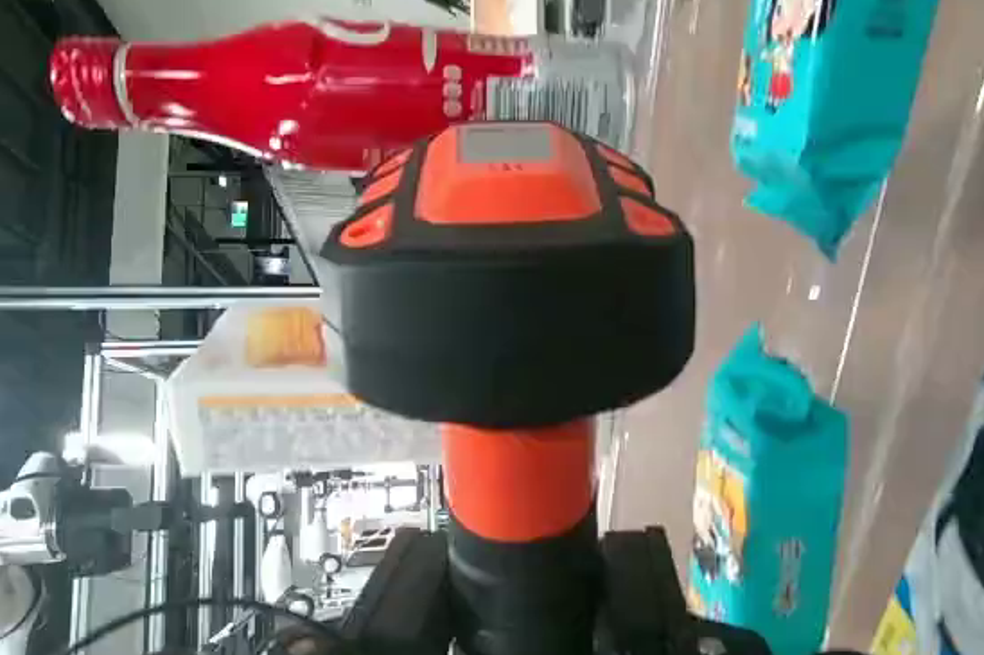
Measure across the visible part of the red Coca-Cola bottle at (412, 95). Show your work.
Real span: about 18.6 cm
Endpoints: (56, 95), (631, 95)
Span in the image = 631 - 56 = 575 px
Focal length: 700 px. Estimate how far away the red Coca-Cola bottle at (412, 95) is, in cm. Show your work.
Depth = focal length * real span / span in the image = 700 * 18.6 / 575 = 22.6 cm
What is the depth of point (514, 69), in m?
0.235
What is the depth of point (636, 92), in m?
0.243
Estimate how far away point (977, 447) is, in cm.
17.9
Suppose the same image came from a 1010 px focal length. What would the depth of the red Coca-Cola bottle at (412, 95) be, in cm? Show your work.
Depth = focal length * real span / span in the image = 1010 * 18.6 / 575 = 32.7 cm
